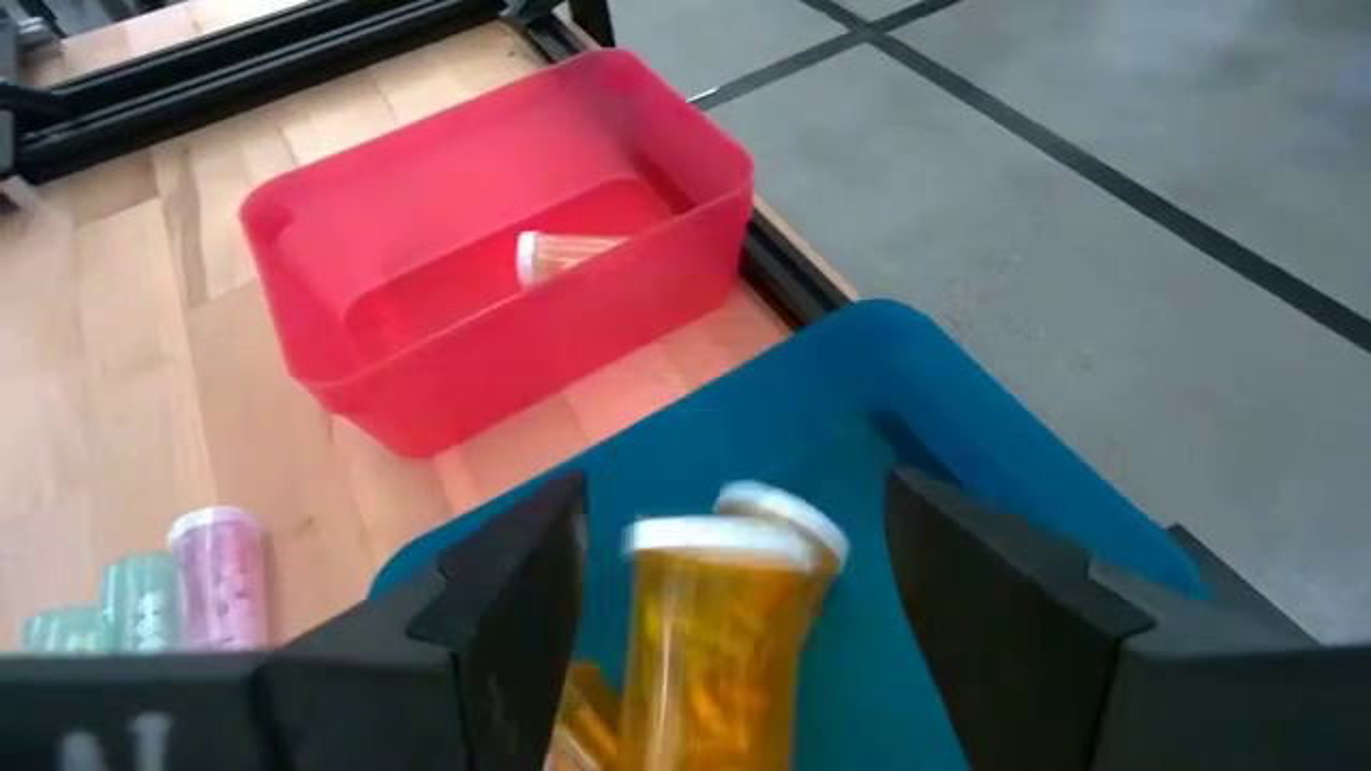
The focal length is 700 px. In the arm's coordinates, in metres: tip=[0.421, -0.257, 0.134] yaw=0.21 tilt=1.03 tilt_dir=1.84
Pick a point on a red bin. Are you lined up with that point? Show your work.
Red bin: at (495, 238)
Where the gripper would land if lowered straight down: (757, 627)
Gap right in the picture: about -0.121 m
Gap up in the picture: about 0.226 m
Picture right, in the arm's axes = (cos(yaw), sin(yaw)) = (cos(0.21), sin(0.21)) = (0.978, 0.208)
Picture up, in the arm's axes = (-sin(yaw), cos(yaw)) = (-0.208, 0.978)
Move = gap right * picture right + gap up * picture up = -0.121 * (0.978, 0.208) + 0.226 * (-0.208, 0.978) = (-0.165, 0.196) m
Goal = tip + move = (0.421, -0.257) + (-0.165, 0.196) = (0.256, -0.061) m
Length of the move = sqrt((-0.165)^2 + 0.196^2) = 0.256 m
Lined up (within 0.02 m)? 0.256 >= 0.02, so no
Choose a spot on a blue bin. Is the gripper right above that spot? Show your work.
Blue bin: at (1007, 482)
Where the gripper would land if lowered straight down: (757, 627)
Gap right in the picture: about 0.079 m
Gap up in the picture: about 0.056 m
Picture right, in the arm's axes = (cos(yaw), sin(yaw)) = (cos(0.21), sin(0.21)) = (0.978, 0.208)
Picture up, in the arm's axes = (-sin(yaw), cos(yaw)) = (-0.208, 0.978)
Move = gap right * picture right + gap up * picture up = 0.079 * (0.978, 0.208) + 0.056 * (-0.208, 0.978) = (0.066, 0.071) m
Goal = tip + move = (0.421, -0.257) + (0.066, 0.071) = (0.487, -0.186) m
Length of the move = sqrt(0.066^2 + 0.071^2) = 0.097 m
Lined up (within 0.02 m)? 0.097 >= 0.02, so no
